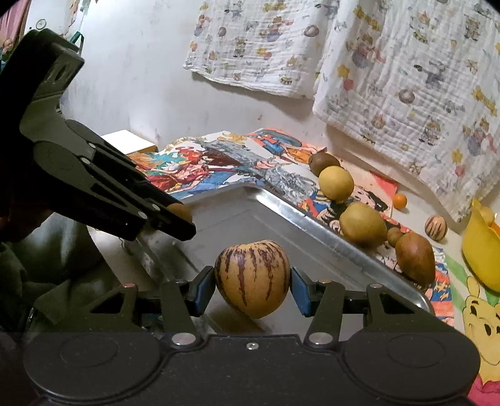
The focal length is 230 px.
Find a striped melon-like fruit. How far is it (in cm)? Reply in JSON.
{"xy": [252, 274], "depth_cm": 12.0}
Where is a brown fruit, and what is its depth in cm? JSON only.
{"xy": [414, 250], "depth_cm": 23.9}
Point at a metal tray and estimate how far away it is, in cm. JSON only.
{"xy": [245, 213], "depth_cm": 29.1}
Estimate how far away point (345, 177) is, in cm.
35.1
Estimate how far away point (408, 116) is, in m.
0.380
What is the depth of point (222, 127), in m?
0.726
